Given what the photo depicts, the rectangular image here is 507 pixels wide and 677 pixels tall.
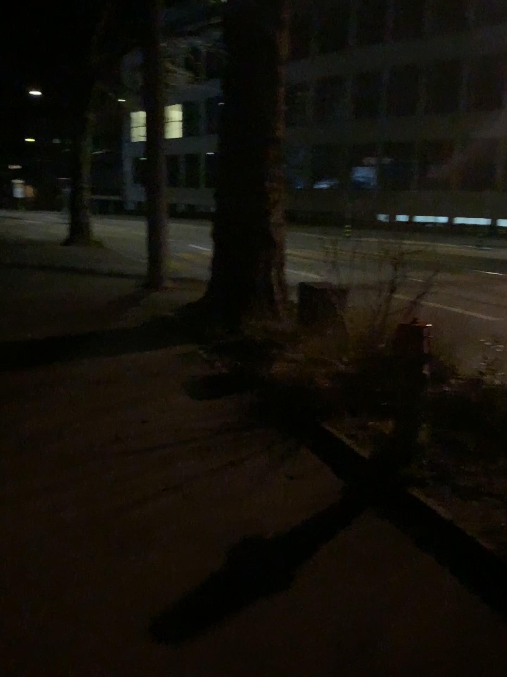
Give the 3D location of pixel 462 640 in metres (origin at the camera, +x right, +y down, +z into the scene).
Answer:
(0.74, 1.09, 1.99)

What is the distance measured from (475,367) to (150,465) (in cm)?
253

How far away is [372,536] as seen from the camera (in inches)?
103

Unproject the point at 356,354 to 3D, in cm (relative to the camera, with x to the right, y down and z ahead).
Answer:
(81, 18, 440)

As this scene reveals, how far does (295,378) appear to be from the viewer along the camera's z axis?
4.39 m

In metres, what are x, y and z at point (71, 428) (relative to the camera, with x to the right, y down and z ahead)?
(-1.22, 0.65, 3.78)

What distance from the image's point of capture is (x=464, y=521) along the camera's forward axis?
2.61 m

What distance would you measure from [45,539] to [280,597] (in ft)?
3.59

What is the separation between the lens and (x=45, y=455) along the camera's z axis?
3.38 metres

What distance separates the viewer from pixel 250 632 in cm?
201

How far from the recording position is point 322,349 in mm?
4496

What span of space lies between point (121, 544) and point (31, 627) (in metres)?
0.54

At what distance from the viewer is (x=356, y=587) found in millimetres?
2252

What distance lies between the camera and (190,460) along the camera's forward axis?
3.37 metres

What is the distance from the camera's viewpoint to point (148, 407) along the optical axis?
13.8 ft
